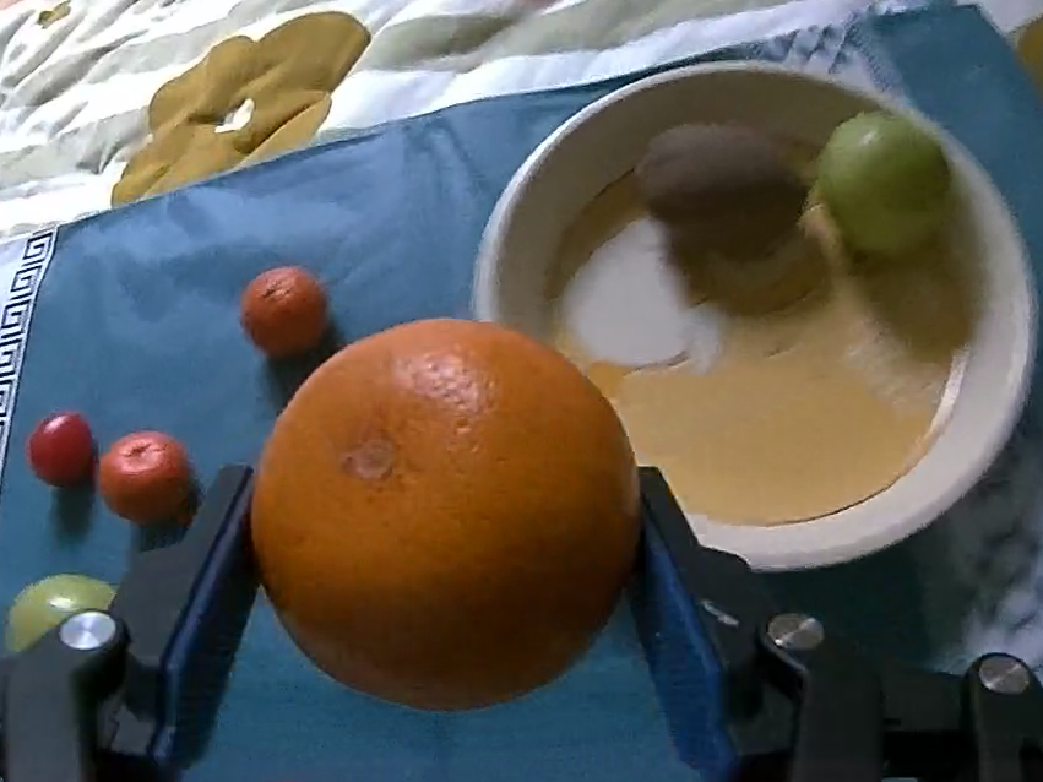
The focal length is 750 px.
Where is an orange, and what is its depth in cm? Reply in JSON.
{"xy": [446, 511], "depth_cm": 8.7}
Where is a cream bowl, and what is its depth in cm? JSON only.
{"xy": [1004, 413], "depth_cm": 18.3}
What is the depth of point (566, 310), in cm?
28.0
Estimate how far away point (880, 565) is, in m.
0.204
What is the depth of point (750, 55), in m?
0.327
